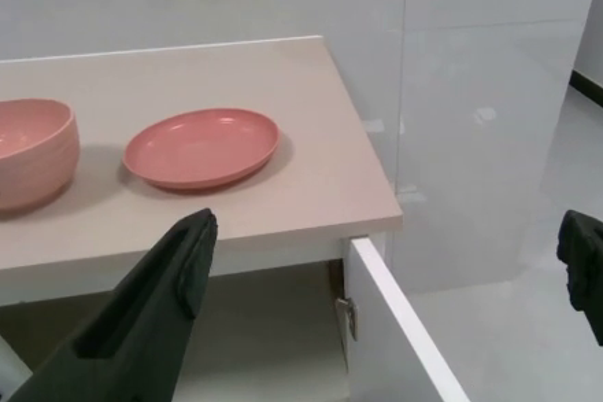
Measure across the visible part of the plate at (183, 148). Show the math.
Physical size ≈ 16.6 cm
Edge pixels: (126, 148), (276, 148)
Apparent size = 276 - 126 = 150 px
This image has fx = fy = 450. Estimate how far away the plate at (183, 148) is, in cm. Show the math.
Depth = focal length × physical size / apparent size = 450 × 16.6 / 150 = 49.8 cm
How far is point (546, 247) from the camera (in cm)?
145.2
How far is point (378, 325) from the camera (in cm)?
40.0
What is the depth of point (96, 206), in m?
0.440
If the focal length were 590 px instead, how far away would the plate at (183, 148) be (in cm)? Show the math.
Depth = focal length × physical size / apparent size = 590 × 16.6 / 150 = 65.3 cm
